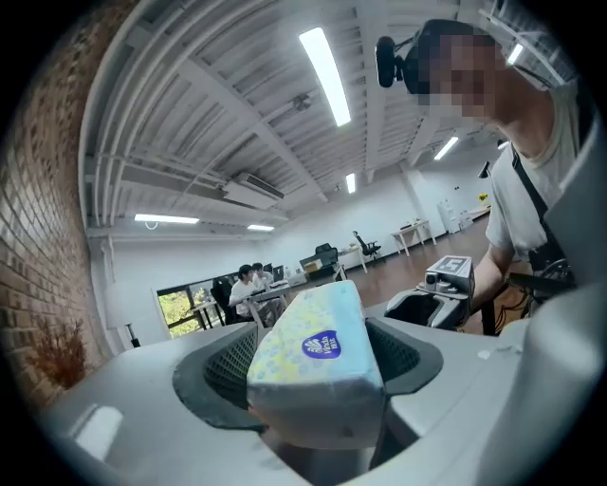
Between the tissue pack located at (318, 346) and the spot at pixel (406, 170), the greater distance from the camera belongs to the spot at pixel (406, 170).
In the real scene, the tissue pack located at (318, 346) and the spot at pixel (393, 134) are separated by 3.82 m, point to point.
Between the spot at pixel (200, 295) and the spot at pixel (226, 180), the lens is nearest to the spot at pixel (226, 180).
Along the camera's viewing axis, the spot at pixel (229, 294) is 2.08 m out.
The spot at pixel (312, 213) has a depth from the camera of 4.68 m.
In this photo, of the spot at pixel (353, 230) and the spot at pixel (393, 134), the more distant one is the spot at pixel (353, 230).
